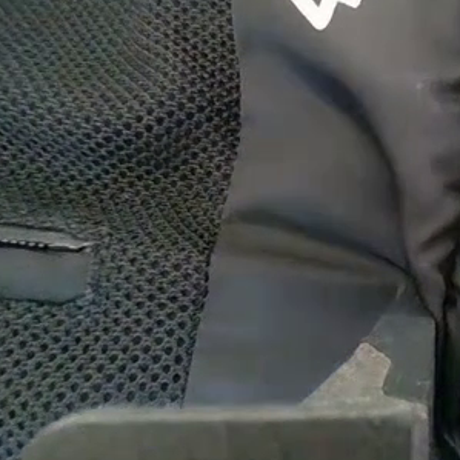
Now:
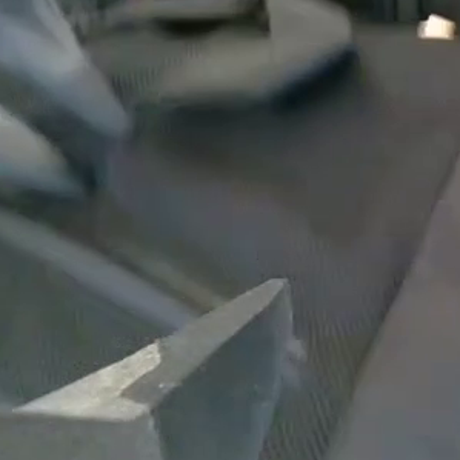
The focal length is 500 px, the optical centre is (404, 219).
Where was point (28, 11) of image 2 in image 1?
out of view
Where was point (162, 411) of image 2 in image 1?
on the gripper
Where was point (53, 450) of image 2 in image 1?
on the gripper
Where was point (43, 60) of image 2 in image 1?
out of view
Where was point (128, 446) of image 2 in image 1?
on the gripper
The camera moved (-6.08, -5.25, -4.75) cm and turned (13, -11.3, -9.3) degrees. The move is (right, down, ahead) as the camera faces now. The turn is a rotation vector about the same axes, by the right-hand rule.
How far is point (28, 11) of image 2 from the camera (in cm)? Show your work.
Same point in image 1: out of view, so can't triangulate
Depth ≈ 21.0 cm
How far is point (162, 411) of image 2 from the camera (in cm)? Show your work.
Same point in image 1: it moves with the camera, so can't triangulate
Depth ≈ 5.7 cm
